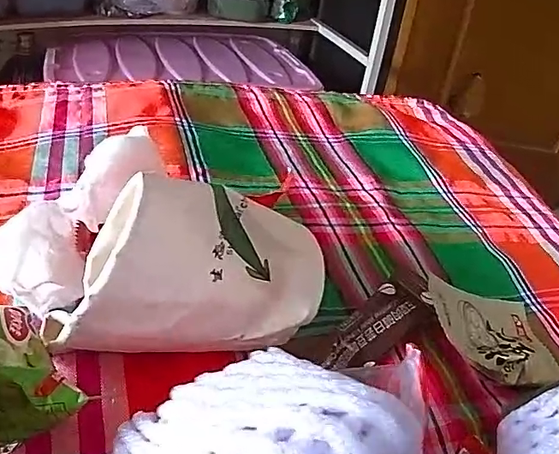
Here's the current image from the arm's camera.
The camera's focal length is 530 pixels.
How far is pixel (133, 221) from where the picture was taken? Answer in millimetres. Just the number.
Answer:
119
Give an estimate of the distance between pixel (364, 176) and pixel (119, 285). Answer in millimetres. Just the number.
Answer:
224
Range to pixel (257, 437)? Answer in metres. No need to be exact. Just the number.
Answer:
0.10
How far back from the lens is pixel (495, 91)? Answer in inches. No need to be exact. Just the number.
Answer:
50
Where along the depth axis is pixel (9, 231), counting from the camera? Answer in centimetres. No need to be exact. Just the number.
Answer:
15
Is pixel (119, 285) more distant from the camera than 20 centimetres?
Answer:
No
